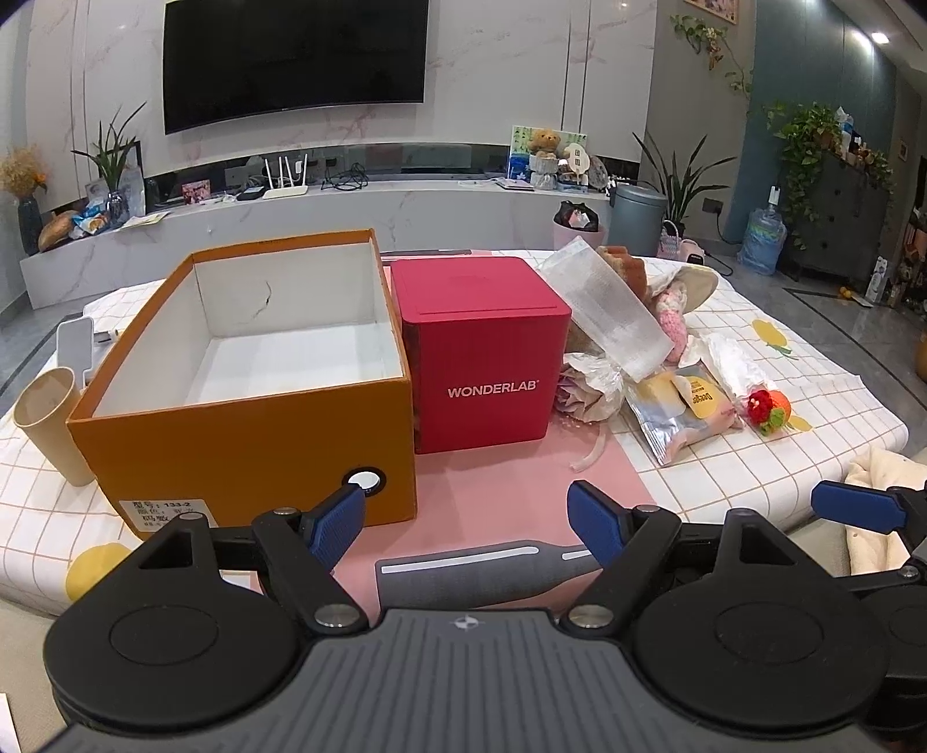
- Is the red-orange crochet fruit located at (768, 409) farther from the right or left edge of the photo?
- Left.
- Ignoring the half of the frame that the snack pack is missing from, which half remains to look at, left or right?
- Right.
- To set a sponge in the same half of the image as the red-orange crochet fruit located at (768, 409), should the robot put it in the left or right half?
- Right.
